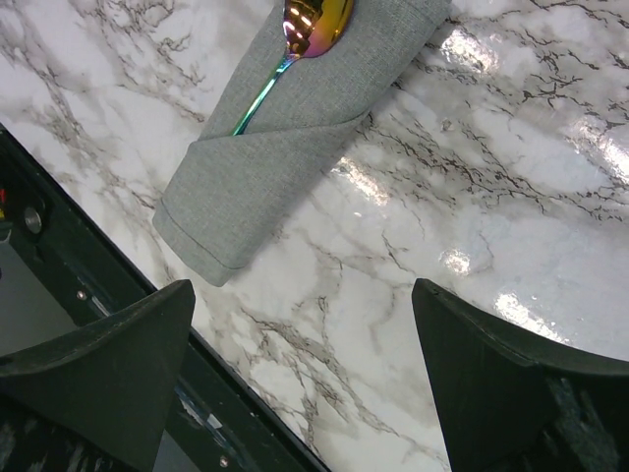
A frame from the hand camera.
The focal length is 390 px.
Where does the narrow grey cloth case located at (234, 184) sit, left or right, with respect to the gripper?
left
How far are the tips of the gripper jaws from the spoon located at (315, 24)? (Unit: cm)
15.1cm
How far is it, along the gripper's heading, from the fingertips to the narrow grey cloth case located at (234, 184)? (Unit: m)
0.121m
